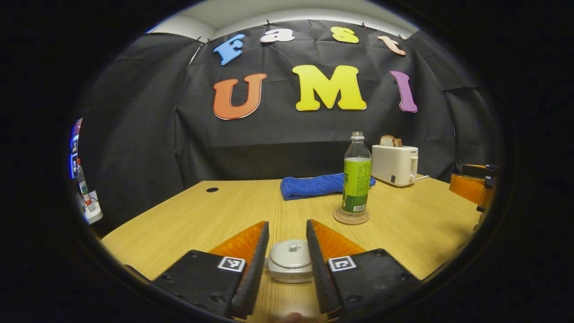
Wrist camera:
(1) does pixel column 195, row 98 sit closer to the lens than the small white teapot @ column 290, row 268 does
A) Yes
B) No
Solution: B)
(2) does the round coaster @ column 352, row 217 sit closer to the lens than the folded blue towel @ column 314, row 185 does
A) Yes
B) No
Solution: A)
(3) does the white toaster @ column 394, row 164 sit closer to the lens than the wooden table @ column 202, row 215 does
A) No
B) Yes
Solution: A)
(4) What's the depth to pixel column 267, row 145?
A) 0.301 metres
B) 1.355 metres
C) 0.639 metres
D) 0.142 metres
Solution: C)
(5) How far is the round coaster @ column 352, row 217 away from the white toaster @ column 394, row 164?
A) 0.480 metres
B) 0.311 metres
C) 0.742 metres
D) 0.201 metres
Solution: B)
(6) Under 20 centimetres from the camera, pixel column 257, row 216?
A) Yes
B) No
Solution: B)
